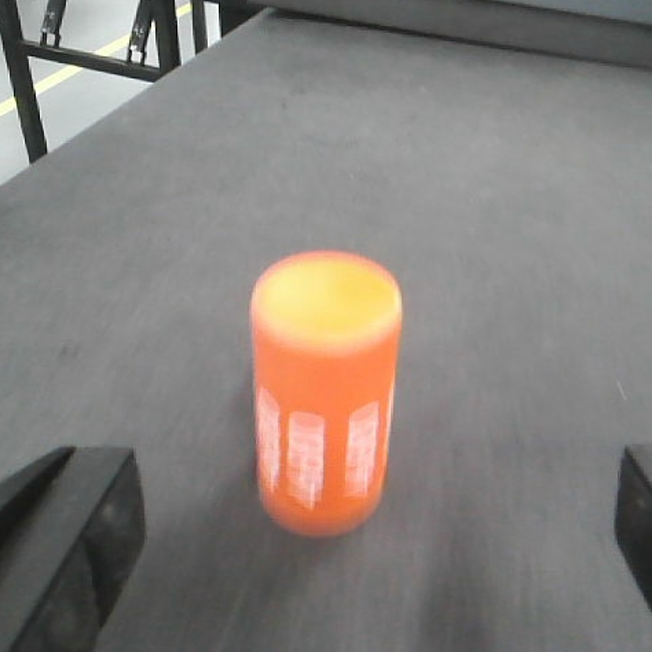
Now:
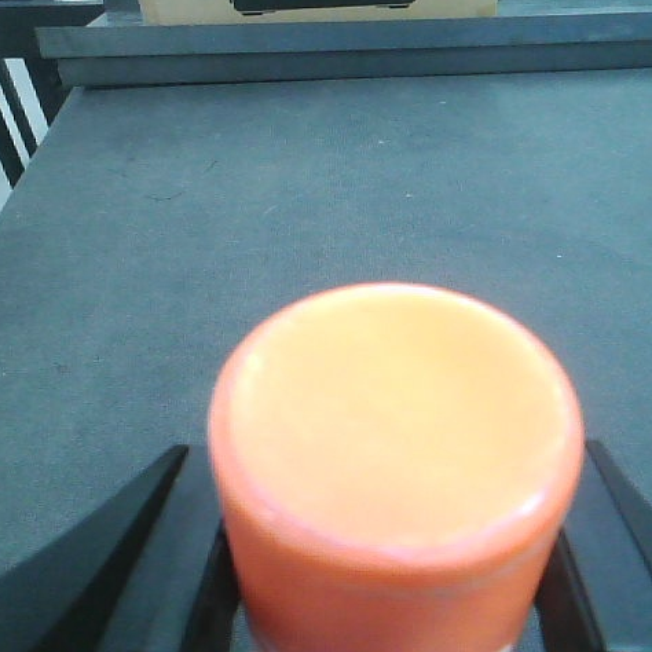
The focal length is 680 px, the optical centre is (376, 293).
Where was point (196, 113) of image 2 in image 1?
[400, 62]
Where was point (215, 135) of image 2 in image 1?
[420, 89]
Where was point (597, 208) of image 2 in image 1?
out of view
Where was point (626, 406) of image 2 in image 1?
out of view
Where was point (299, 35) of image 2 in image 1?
out of view
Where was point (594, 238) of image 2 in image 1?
out of view
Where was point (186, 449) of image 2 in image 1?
on the gripper
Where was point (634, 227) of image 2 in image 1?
out of view
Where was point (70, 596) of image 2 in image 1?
on the gripper
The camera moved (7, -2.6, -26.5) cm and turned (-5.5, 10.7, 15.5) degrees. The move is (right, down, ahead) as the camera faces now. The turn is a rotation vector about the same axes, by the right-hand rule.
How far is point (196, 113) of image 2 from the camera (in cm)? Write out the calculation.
Match in image 1: (400, 62)
Lens distortion: small
With the camera's turn undone = (400, 62) rotated by (5.5, -10.7, -15.5) degrees = (196, 1)
Shift in y = 1 − 113 = -112 px
Pixels from centre = 1 − 293 = -292 px
Depth = (focal length × move down − pixels from centre × move ahead) ÷ shift = (680 × (-2.6) − (-292) × (-26.5)) ÷ (-112) = (-1768 − 7738) ÷ (-112) = -9506 ÷ (-112) = 84.9 cm
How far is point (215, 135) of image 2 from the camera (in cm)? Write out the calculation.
Match in image 1: (420, 89)
Lens distortion: small
With the camera's turn undone = (420, 89) rotated by (5.5, -10.7, -15.5) degrees = (225, 26)
Shift in y = 26 − 135 = -109 px
Pixels from centre = 26 − 293 = -267 px
Depth = (focal length × move down − pixels from centre × move ahead) ÷ shift = (680 × (-2.6) − (-267) × (-26.5)) ÷ (-109) = (-1768 − 7075.5) ÷ (-109) = -8843.5 ÷ (-109) = 81.1 cm
